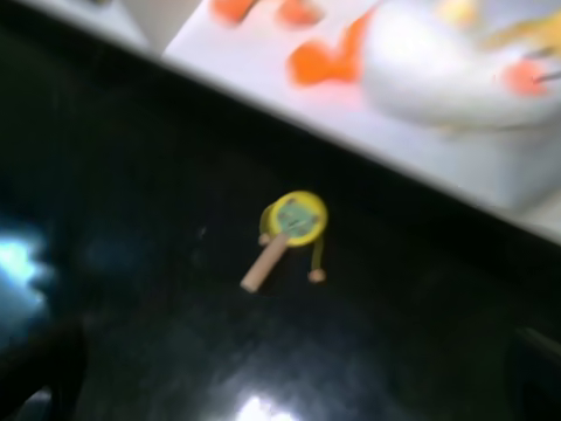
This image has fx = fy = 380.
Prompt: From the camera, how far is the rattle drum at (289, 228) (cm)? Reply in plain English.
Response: The distance between the lens and the rattle drum at (289, 228) is 36 centimeters.

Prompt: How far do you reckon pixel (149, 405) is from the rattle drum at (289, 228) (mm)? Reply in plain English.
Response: The actual distance between pixel (149, 405) and the rattle drum at (289, 228) is close to 208 millimeters.

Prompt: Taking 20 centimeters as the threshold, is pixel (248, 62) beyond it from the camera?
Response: Yes

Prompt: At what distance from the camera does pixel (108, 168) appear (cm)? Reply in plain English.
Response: The camera sees pixel (108, 168) at a depth of 43 centimeters.

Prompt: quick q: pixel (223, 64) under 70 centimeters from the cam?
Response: Yes

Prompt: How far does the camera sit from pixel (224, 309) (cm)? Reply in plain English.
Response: The z-distance from the camera to pixel (224, 309) is 36 centimeters.

